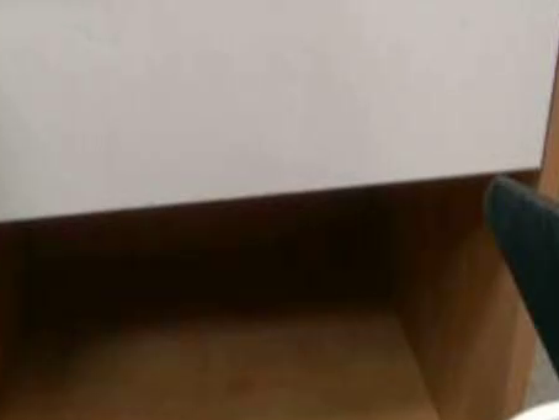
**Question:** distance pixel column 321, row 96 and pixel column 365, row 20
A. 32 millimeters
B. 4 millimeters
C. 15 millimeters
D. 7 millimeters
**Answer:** A

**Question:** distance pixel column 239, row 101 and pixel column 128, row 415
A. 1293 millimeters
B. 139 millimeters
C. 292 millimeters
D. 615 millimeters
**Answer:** C

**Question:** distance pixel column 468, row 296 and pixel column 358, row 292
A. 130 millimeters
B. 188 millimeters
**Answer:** B

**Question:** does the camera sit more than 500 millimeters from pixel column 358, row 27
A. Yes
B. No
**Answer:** B

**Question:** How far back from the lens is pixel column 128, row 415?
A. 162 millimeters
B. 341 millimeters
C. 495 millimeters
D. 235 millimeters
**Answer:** C

